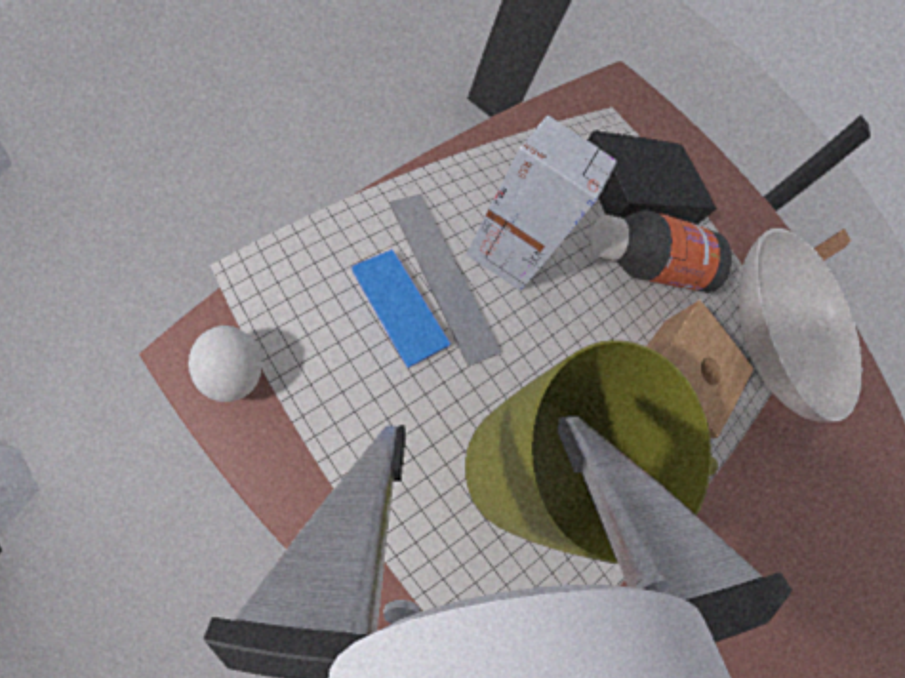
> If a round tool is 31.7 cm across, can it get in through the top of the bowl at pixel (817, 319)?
No
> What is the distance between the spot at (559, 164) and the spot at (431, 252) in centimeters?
10.9
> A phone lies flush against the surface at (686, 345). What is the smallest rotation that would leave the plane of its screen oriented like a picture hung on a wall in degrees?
90
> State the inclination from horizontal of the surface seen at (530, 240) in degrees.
90
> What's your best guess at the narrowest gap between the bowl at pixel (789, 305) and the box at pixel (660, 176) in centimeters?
4.5
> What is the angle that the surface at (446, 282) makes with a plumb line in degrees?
90
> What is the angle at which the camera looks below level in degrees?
67
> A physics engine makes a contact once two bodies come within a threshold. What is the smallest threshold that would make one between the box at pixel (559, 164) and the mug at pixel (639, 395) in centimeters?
6.9
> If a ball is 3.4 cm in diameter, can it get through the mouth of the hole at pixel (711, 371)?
No
